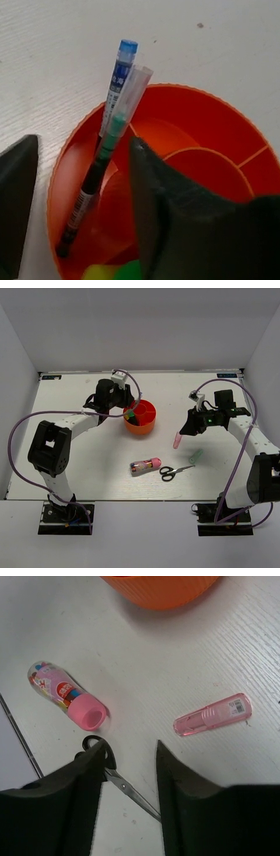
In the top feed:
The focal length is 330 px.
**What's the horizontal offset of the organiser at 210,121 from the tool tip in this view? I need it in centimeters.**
right 8.4 cm

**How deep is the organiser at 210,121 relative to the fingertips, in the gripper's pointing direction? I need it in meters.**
0.053 m

